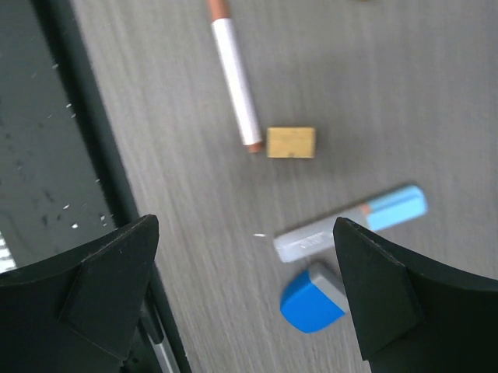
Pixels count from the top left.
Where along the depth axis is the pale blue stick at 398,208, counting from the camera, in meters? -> It's 0.222 meters away.
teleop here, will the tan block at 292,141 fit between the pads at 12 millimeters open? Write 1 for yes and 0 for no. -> 0
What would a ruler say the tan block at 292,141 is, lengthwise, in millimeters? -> 34 millimeters end to end.
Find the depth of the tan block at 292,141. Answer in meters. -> Approximately 0.218 meters.
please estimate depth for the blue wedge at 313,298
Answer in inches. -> It's about 9.5 inches away.
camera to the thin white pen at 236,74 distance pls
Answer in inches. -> Depth: 8.4 inches.
